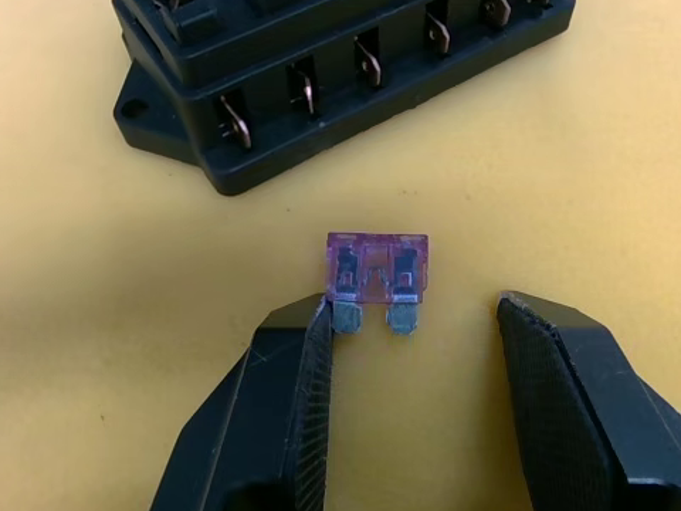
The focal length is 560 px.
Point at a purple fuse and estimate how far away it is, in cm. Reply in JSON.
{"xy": [378, 270], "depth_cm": 10.4}
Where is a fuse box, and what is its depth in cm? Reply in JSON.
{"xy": [336, 56], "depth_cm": 10.9}
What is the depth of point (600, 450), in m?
0.061
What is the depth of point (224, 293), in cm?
10.7
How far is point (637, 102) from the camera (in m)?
0.127
